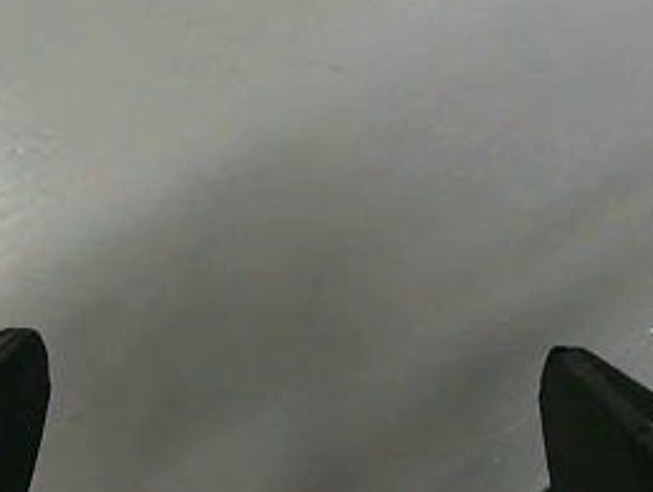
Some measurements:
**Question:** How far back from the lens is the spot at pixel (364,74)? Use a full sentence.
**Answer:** The camera is separated from the spot at pixel (364,74) by 8.8 inches.

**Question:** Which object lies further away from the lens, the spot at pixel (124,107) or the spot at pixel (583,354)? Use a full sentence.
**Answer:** Between the spot at pixel (124,107) and the spot at pixel (583,354), the one lying at greater depth is the spot at pixel (124,107).

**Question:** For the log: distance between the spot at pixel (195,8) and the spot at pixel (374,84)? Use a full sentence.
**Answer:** A straight line from the spot at pixel (195,8) to the spot at pixel (374,84) would be 1.7 inches long.

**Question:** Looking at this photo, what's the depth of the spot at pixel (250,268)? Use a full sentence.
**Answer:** The distance between the lens and the spot at pixel (250,268) is 8.5 inches.

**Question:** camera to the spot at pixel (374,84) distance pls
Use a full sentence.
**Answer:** The distance between the lens and the spot at pixel (374,84) is 8.9 inches.

